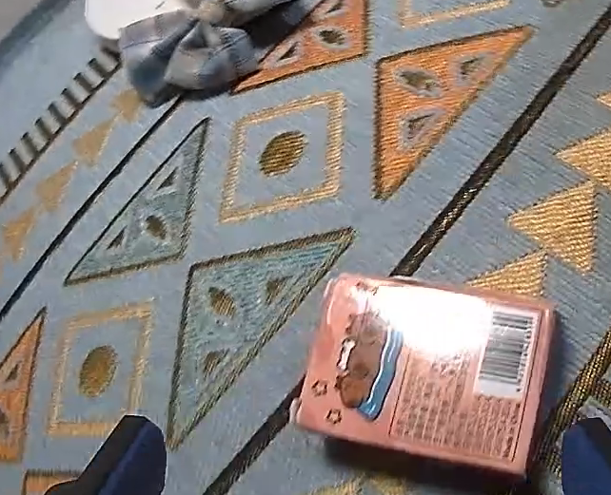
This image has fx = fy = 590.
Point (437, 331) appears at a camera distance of 0.133 metres.
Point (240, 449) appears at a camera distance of 0.162 metres.
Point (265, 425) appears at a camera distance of 0.163 metres.
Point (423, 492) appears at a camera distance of 0.138 metres.
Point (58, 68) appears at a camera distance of 0.300 metres.
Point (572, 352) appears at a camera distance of 0.139 metres.
